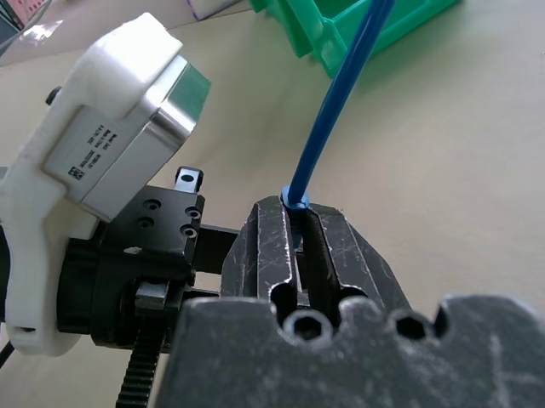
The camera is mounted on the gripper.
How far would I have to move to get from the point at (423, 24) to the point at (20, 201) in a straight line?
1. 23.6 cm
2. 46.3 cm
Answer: 1.
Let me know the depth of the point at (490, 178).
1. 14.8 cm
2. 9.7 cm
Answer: 1.
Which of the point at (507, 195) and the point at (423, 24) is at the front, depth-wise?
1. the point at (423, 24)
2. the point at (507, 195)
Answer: 2.
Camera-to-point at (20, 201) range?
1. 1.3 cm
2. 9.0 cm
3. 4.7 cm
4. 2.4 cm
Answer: 2.
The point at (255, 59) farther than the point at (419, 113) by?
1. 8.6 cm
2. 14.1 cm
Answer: 1.
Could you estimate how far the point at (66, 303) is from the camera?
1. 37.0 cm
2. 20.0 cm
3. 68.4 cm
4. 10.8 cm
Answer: 4.
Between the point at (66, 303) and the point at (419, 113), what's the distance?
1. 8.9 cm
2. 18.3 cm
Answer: 2.
